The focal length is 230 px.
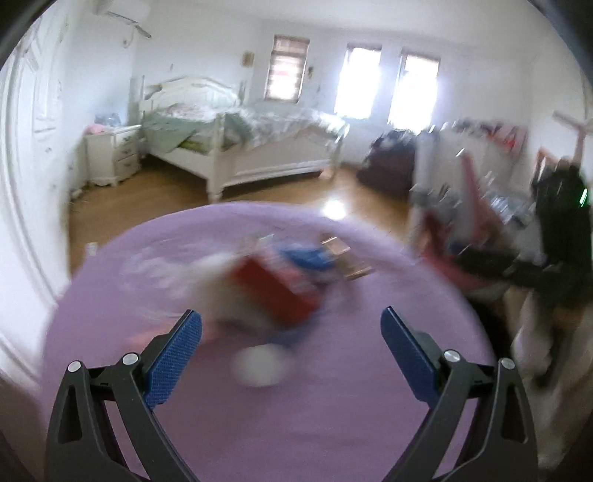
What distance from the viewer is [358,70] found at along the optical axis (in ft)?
9.207

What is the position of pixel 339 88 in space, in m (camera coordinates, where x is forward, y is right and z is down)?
(3.145, 0.796, -2.721)

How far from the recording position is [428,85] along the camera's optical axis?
7.156 feet

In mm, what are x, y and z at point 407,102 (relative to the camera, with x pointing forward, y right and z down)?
(2527, 1664, -2126)

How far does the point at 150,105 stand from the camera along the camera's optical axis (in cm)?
235.5

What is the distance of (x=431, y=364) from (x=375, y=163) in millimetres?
2992

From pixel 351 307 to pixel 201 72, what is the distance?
4220 millimetres

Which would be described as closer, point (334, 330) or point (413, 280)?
point (334, 330)

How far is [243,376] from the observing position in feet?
0.543

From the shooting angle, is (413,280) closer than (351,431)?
No

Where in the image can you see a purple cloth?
(334, 426)

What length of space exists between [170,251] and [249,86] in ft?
14.431

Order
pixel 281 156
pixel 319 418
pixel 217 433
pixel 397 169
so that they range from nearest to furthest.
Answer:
pixel 217 433 → pixel 319 418 → pixel 281 156 → pixel 397 169

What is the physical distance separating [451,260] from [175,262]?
2.657 ft

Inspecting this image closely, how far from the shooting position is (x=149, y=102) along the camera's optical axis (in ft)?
7.621

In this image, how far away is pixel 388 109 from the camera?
2.767 meters

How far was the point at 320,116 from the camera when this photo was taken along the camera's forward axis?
2188mm

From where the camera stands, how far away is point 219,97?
2.996m
